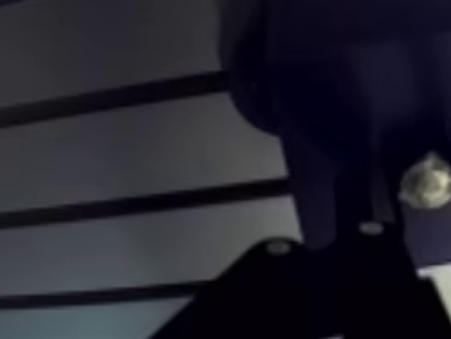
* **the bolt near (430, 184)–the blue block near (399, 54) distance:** 3.5 centimeters
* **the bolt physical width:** 1.6 centimeters
